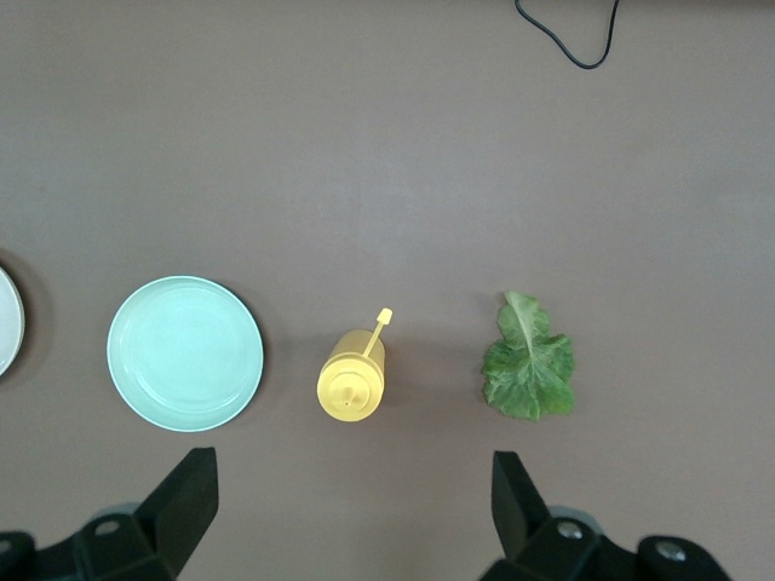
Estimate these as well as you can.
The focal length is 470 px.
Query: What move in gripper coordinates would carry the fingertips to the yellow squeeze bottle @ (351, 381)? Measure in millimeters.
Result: left 22 mm, down 53 mm, forward 261 mm
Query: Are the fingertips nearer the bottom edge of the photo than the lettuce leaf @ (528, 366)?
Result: yes
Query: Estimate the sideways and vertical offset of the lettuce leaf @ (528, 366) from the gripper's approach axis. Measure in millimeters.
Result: right 184 mm, down 78 mm
